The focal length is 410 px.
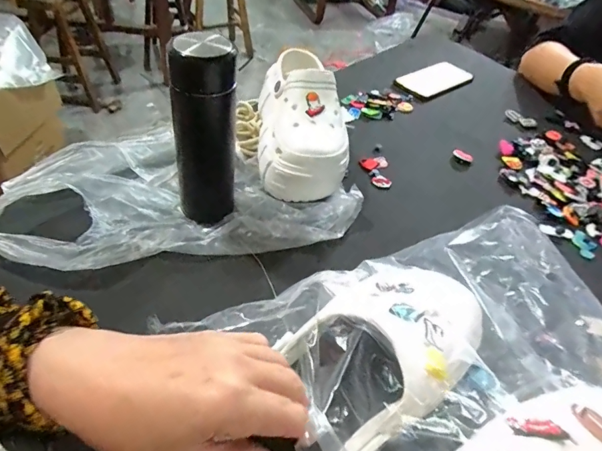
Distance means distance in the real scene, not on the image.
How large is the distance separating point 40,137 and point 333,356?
1635 millimetres

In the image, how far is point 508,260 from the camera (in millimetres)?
369

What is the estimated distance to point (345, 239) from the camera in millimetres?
491

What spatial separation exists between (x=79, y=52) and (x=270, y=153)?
1747mm

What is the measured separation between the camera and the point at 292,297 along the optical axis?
0.981ft

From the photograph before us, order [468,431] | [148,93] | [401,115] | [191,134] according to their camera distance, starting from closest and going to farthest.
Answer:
[468,431], [191,134], [401,115], [148,93]

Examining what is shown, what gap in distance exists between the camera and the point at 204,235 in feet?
1.463

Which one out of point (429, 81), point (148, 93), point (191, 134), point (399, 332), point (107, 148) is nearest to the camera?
point (399, 332)

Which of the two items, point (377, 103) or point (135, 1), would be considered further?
point (135, 1)

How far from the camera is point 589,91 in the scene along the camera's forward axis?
655mm

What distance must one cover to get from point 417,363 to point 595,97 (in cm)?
57.8

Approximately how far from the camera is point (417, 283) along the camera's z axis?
0.358 m

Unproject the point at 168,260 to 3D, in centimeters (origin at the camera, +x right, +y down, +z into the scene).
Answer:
(-14.4, 3.8, 43.4)

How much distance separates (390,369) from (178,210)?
1.070 feet

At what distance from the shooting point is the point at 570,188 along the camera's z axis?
23.70 inches

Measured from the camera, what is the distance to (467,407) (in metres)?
0.261

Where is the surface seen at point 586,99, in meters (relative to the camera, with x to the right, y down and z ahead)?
(0.426, -0.190, 0.660)

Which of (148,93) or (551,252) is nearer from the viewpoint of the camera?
(551,252)

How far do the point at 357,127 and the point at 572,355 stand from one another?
1.432 ft

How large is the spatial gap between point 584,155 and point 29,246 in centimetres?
77.4

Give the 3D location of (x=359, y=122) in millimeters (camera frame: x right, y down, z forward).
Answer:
(91, -165, 672)

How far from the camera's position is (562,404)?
0.284 metres

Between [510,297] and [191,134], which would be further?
[191,134]
